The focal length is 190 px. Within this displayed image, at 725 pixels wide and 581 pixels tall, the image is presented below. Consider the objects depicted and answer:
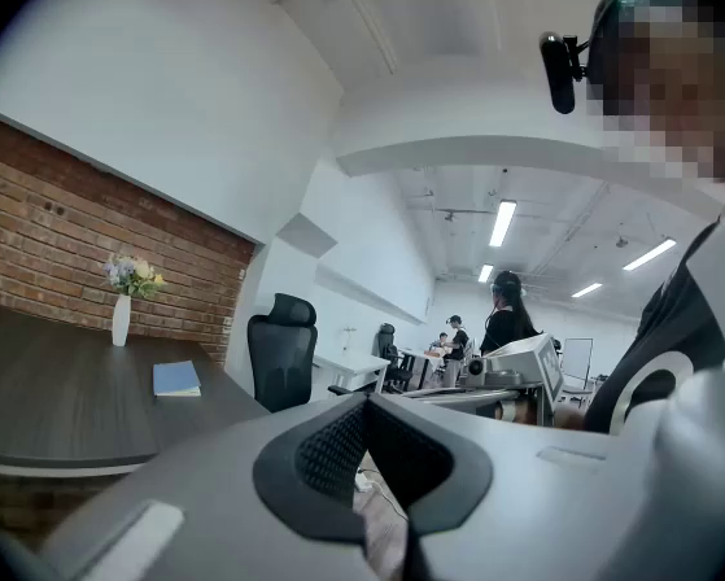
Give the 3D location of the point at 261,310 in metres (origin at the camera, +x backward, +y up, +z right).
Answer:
(-1.065, -0.113, -0.591)

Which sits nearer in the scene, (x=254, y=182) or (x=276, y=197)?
(x=254, y=182)

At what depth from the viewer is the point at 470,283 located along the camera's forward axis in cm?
505.8

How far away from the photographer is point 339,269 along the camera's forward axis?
5.806ft

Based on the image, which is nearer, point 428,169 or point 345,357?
point 345,357

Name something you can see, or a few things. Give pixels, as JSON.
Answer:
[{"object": "notebook", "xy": [178, 381]}]

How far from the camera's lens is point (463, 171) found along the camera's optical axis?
2.212 m

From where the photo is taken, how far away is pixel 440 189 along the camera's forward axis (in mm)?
2647

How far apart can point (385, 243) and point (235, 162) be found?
1983mm

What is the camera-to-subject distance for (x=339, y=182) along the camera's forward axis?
1.273 metres

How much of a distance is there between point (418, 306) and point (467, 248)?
1722mm

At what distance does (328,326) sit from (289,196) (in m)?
1.327

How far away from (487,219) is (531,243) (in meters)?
1.238

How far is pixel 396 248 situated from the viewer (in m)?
2.880

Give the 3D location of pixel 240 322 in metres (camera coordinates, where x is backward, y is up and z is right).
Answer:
(-1.043, -0.183, -0.724)

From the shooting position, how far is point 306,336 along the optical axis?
1.215 m

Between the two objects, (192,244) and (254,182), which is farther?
(254,182)

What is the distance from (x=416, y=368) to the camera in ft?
12.388
